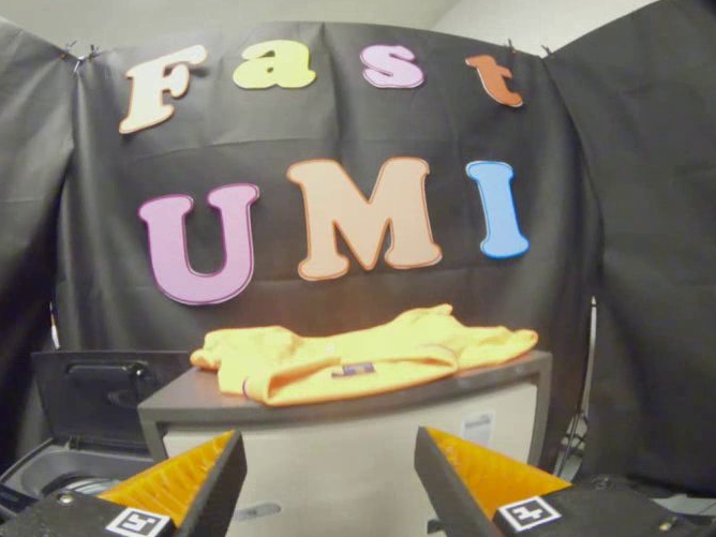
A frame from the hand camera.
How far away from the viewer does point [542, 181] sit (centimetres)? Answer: I'd estimate 87.7 centimetres.
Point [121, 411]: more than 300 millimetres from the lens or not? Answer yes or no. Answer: yes
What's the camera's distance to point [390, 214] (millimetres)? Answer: It's about 769 millimetres away.
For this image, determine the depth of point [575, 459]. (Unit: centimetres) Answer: 103.2 centimetres or so.
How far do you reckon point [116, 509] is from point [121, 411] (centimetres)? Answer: I'd say 56.7 centimetres.
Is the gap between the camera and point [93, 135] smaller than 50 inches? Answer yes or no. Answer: yes
